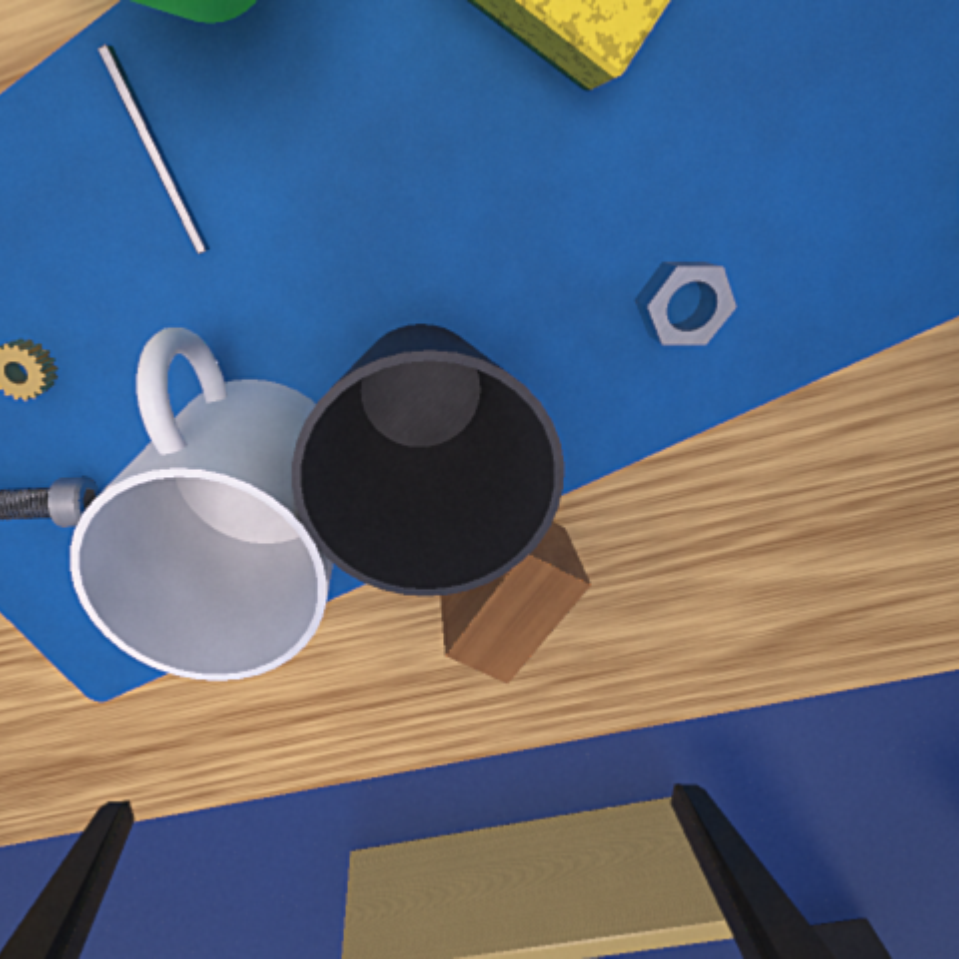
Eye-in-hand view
1. how far is the gear off the gripper line vertically in the hand cam
(in centimetres) Positive means up.
2.3
2. Determine the left-right offset of the block at x=514, y=608 from the fingertips. (in centimetres) Use signs: + is right.
5.6
3. How far left/right, up/down and in/out from the fingertips is the driver bit (centimetres)? Positive means right and up and forward.
(-9.5, 11.5, 20.5)
4. Distance, please: fingertips to pixel x=136, y=522. (in centimetres)
19.9
